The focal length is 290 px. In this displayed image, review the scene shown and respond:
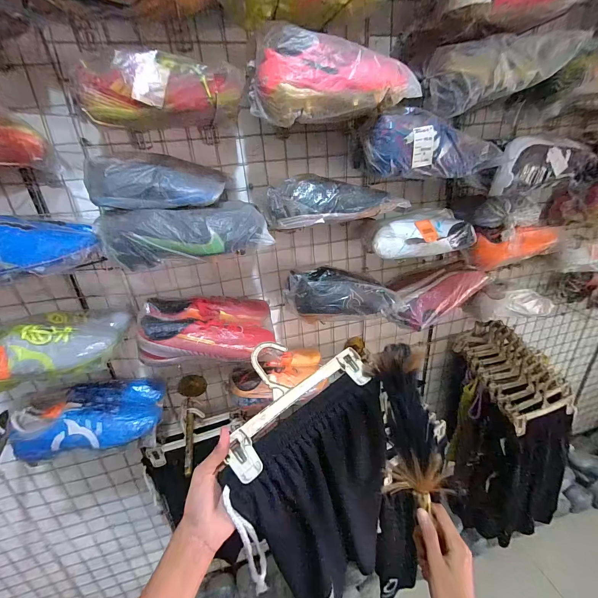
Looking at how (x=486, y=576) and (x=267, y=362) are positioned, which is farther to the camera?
(x=486, y=576)

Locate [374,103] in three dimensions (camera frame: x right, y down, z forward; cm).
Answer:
(12.9, -33.3, 49.2)

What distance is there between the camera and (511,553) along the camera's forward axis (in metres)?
1.281

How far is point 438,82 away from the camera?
1.773 ft

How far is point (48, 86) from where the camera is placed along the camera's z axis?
1.659 ft

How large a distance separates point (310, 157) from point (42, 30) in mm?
497

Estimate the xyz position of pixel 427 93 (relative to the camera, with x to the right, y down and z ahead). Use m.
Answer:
(0.250, -0.401, 0.565)

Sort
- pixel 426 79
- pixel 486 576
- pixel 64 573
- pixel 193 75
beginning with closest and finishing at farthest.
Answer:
pixel 193 75 < pixel 426 79 < pixel 64 573 < pixel 486 576

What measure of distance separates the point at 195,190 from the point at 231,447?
0.412 meters

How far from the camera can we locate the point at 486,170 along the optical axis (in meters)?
0.625

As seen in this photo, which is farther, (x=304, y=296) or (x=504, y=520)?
(x=504, y=520)

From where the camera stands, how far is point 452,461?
3.840 ft

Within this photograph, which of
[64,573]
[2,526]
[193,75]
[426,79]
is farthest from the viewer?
[64,573]

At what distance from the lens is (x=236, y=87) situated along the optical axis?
427mm

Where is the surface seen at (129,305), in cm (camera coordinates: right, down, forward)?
(-39.0, 1.5, 66.4)

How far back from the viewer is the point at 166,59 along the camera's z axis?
1.359 ft

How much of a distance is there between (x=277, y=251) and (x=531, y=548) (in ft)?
5.921

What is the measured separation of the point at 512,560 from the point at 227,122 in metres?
2.008

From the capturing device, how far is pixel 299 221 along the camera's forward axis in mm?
549

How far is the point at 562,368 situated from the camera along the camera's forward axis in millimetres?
1284

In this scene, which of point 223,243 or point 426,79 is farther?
point 426,79

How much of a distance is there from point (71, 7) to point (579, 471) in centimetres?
229.1

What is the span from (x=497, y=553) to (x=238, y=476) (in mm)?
1713
